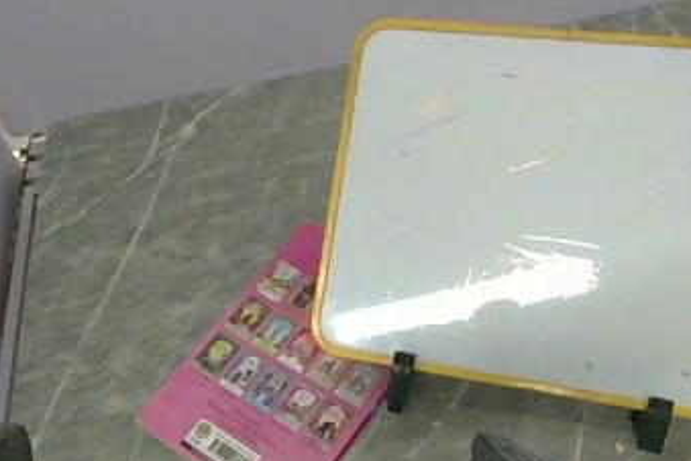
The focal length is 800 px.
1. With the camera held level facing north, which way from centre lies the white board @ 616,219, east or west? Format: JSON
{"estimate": "east"}
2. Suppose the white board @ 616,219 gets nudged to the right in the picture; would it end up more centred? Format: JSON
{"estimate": "no"}
